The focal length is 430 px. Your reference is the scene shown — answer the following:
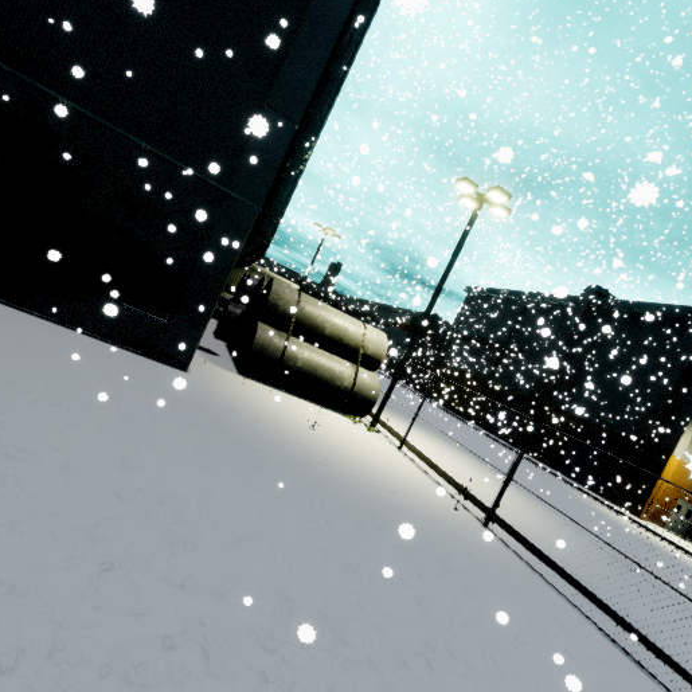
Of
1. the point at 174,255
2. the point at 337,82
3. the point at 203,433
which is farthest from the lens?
the point at 337,82

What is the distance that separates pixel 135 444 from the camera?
652 centimetres

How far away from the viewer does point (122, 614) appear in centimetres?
348

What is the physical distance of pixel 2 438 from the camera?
16.7ft

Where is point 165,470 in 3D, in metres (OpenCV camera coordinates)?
(-2.62, 1.83, 6.15)

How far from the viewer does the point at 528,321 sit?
47.1 metres

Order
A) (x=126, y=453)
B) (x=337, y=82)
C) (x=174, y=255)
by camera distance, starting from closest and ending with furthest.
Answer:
1. (x=126, y=453)
2. (x=174, y=255)
3. (x=337, y=82)

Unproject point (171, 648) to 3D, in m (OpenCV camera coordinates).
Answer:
(-1.42, 2.46, 3.38)

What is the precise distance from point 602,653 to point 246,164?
13043 mm

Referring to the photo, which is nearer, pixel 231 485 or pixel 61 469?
pixel 61 469

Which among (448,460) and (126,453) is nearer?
(126,453)

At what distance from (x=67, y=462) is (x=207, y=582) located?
2424mm

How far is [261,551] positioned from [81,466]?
248cm

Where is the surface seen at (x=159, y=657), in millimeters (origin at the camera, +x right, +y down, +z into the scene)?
(-1459, 2441, 3259)

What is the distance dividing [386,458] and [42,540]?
10.4 metres

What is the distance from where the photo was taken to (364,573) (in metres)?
5.95

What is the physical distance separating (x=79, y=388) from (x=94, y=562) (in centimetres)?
463

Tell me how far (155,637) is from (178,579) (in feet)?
2.46

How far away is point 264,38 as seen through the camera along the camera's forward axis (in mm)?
11571

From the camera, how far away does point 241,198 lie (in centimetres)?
1184

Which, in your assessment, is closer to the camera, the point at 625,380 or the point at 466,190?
the point at 625,380

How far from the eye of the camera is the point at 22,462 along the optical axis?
481 centimetres

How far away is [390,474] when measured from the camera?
11.6m
